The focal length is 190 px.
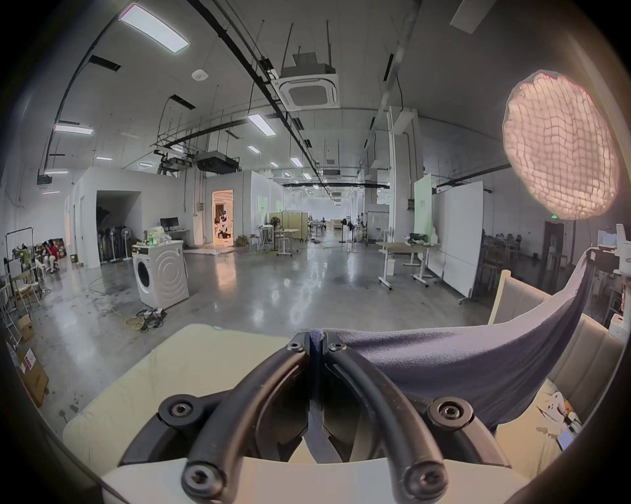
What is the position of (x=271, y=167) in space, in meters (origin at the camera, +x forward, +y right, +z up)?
(7.167, -1.835, 3.568)

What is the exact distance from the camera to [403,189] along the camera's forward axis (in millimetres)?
5389

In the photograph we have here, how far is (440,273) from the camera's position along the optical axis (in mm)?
3189

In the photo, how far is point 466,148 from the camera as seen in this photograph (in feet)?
17.233

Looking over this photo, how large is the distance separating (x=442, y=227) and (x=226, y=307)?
13.210 feet

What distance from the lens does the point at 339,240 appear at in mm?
7142

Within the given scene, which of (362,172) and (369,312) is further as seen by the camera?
(362,172)

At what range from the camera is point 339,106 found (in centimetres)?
278.4

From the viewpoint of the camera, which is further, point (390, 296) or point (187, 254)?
point (187, 254)

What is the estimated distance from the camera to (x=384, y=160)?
20.225 ft

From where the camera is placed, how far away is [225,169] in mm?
6270

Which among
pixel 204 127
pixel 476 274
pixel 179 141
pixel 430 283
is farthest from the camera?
pixel 204 127

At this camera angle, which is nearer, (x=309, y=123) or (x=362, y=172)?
(x=309, y=123)

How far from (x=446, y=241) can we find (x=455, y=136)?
5670mm

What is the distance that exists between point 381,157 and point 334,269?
15.973ft

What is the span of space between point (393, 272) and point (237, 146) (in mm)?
7239

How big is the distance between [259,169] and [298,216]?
267.7 centimetres

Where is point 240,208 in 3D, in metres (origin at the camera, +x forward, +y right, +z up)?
(6.635, -2.873, 1.689)

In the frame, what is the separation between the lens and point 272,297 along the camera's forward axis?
2.655 m

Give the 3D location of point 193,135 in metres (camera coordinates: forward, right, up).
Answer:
(3.942, -3.533, 3.387)

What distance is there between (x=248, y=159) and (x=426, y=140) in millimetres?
7074

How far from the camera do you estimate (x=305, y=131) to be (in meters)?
6.410

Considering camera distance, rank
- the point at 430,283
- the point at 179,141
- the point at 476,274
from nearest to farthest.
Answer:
the point at 476,274, the point at 430,283, the point at 179,141
